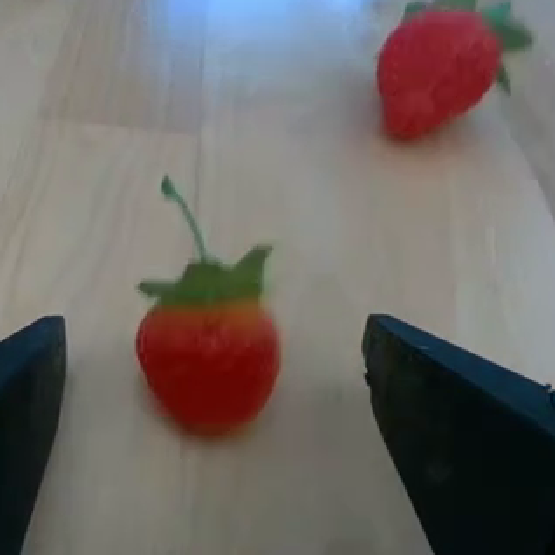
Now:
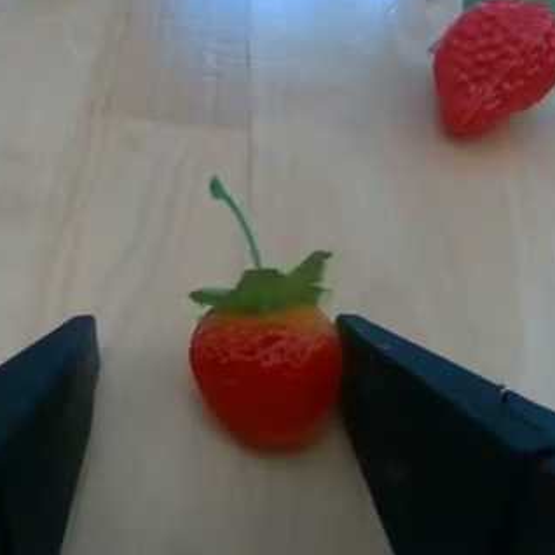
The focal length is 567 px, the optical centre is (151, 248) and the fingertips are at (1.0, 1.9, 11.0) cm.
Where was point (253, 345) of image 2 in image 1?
[197, 335]
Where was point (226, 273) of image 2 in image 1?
[172, 268]
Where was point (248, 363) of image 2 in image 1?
[192, 353]
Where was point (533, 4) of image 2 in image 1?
[463, 15]
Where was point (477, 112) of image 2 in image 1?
[416, 116]
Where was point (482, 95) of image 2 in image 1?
[420, 100]
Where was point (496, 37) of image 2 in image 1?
[430, 46]
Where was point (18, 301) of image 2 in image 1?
out of view
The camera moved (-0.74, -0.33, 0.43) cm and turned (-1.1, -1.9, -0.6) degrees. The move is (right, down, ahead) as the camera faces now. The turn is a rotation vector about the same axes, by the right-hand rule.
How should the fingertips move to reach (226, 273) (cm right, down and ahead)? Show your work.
In image 1: (172, 268)
Lens distortion: small
With the camera's turn undone = (172, 268) rotated by (1.1, 1.9, 0.6) degrees = (191, 257)
Shift in x = 191 - 226 = -35 px
Pixels from centre = 191 - 151 = 40 px
Depth = (focal length * move right - pixels from centre * move ahead) / shift = (567 * (-0.74) - 40 * 0.43) / (-35) = (-419.58 - 17.2) / (-35) = -436.78 / (-35) = 12.5 cm
Right of the camera = (x - centre x) * depth / focal length = (226 - 151) * 12.5 / 567 = 1.7 cm
Down from the camera = (y - centre y) * depth / focal length = (273 - 248) * 12.5 / 567 = 0.6 cm
From the fingertips = (right, down, depth) - fingertips = (1.7, 0.6, 12.5) - (1.0, 1.9, 11.0) = (0.7, -1.3, 1.5) cm
Would closing now pinch that exact spot? no
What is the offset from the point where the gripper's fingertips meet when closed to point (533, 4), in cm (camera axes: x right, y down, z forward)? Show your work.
In image 1: (463, 15)
Lens distortion: small
With the camera's turn undone = (463, 15) rotated by (1.1, 1.9, 0.6) degrees = (493, 1)
Shift in x = 493 - 533 = -40 px
Pixels from centre = 493 - 151 = 342 px
Depth = (focal length * move right - pixels from centre * move ahead) / shift = (567 * (-0.74) - 342 * 0.43) / (-40) = (-419.58 - 147.06) / (-40) = -566.64 / (-40) = 14.2 cm
Right of the camera ~ 9.7 cm
Down from the camera ~ -6.2 cm
From the fingertips = (right, down, depth) - fingertips = (9.7, -6.2, 14.2) - (1.0, 1.9, 11.0) = (8.7, -8.1, 3.2) cm
Would closing now pinch that exact spot? no
